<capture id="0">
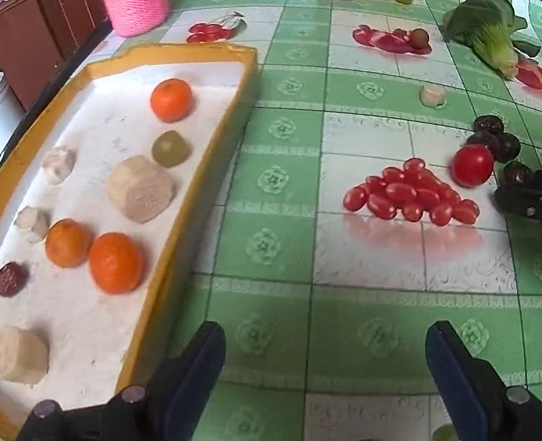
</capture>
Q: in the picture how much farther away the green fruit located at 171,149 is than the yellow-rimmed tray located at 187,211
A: roughly 6.1 centimeters
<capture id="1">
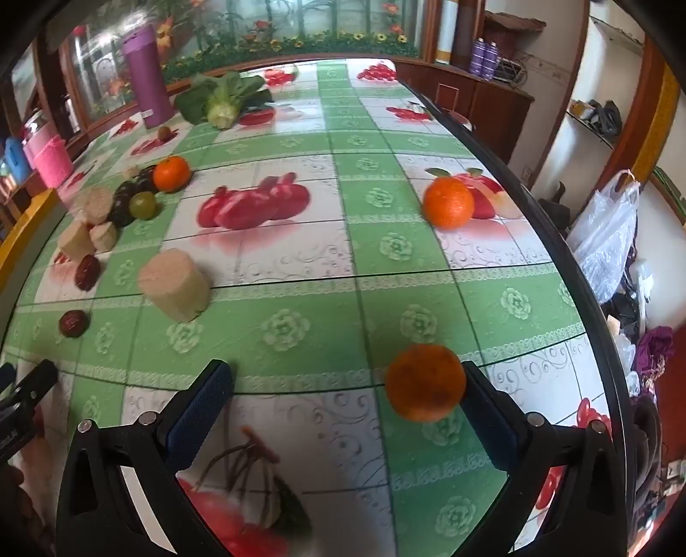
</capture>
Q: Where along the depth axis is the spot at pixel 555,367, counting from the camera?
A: roughly 10.9 centimeters
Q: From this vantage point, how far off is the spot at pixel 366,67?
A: roughly 38.1 centimeters
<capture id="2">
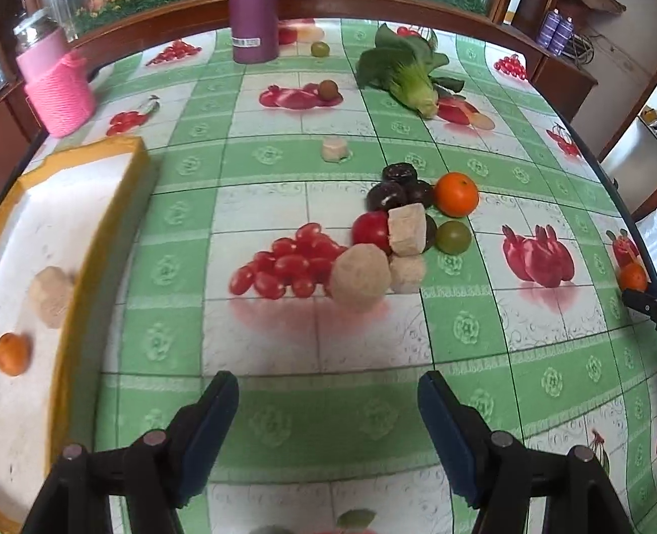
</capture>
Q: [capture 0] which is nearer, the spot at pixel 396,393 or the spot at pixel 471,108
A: the spot at pixel 396,393
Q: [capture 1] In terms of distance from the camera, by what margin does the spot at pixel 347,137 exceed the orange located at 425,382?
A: roughly 15.6 centimeters
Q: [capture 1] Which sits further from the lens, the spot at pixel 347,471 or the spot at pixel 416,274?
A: the spot at pixel 416,274
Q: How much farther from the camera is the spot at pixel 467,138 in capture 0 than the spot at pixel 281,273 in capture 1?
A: 7.2 centimeters
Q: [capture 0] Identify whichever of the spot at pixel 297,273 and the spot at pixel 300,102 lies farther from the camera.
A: the spot at pixel 300,102
